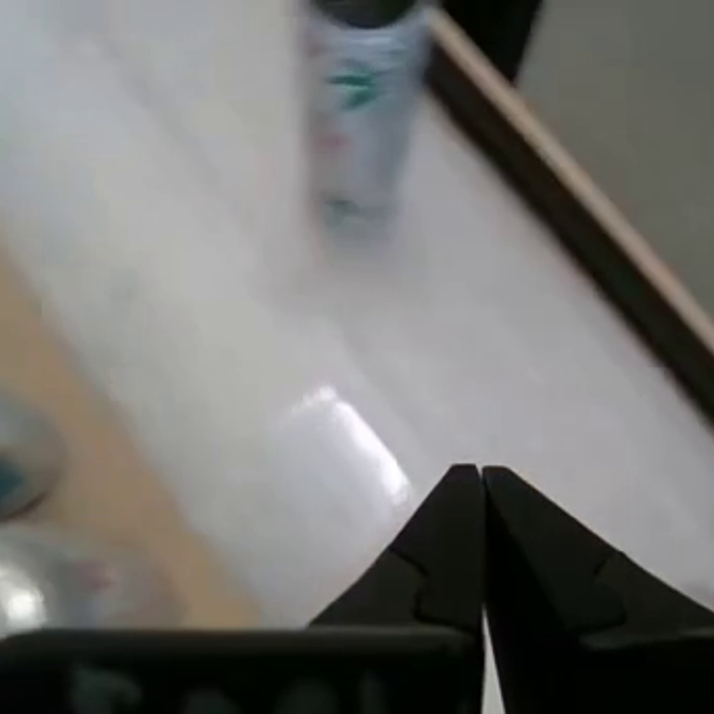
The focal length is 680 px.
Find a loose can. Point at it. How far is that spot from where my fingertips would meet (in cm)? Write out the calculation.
Where the fingertips would meet: pixel (475, 495), depth: about 10.9 cm
Loose can: pixel (364, 105), depth: about 30.5 cm
Ahead = object depth - fingertip depth = 30.5 - 10.9 = 19.6 cm
Right of the fingertips: about -3.1 cm
Down from the fingertips: about -14.3 cm
Distance = sqrt(ahead^2 + right^2 + down^2) = sqrt(19.6^2 + (-3.1)^2 + (-14.3)^2) = 24.5 cm
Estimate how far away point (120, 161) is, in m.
0.406
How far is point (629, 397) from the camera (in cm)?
39.1
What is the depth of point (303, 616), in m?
0.338
